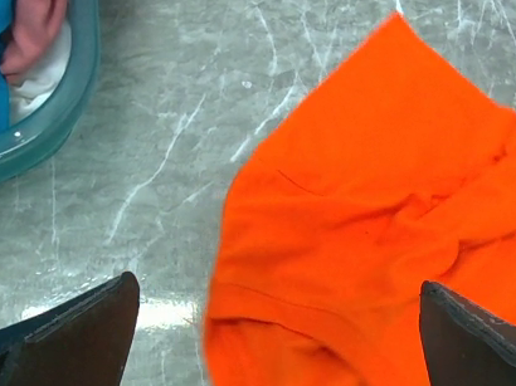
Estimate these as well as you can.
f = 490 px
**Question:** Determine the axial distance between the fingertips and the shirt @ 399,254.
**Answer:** roughly 5.0 inches

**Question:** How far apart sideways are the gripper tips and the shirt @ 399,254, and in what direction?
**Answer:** 3.0 inches to the right

